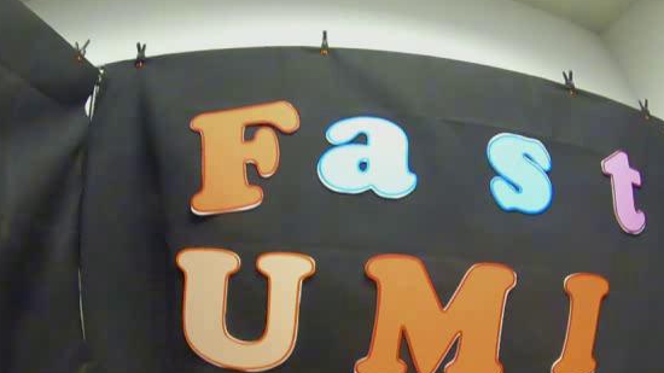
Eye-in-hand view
Judging by eye, the spot at column 561, row 234 is 35.0 in from the camera.
When the spot at column 291, row 213 and the spot at column 6, row 204 are compared by camera distance, the farther is the spot at column 291, row 213.
Of the spot at column 491, row 223 and the spot at column 209, row 79, the camera is closer to the spot at column 491, row 223.
In camera coordinates, the spot at column 522, row 164 has a depth of 37.9 in.
The segment joining the spot at column 209, row 79 and the spot at column 291, row 213 has a length of 21.0 in.
In this image, the depth of the spot at column 519, row 281 is roughly 33.0 in.
